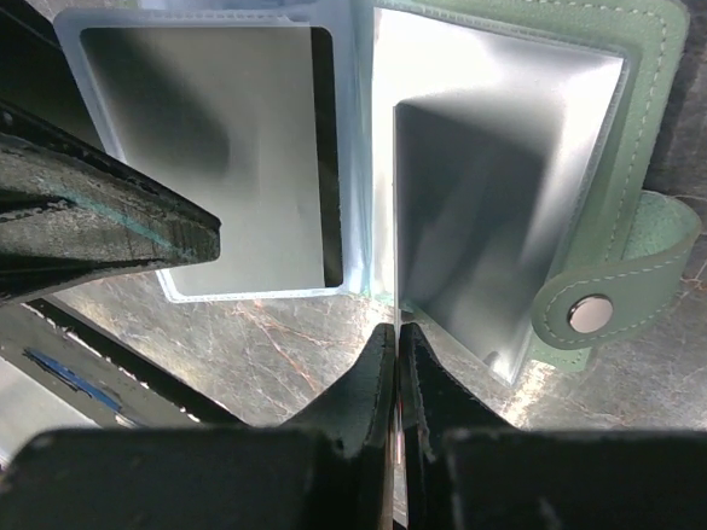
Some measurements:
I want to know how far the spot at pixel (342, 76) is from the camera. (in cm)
approximately 14.2 centimetres
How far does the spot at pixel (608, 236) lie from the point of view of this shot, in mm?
approximately 120 millimetres
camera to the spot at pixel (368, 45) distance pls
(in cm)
approximately 13.3 centimetres
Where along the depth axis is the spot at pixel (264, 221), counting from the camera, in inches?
approximately 6.6 inches
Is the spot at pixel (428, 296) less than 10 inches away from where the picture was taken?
yep
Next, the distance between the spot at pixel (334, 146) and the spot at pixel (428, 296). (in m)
approximately 0.054 metres
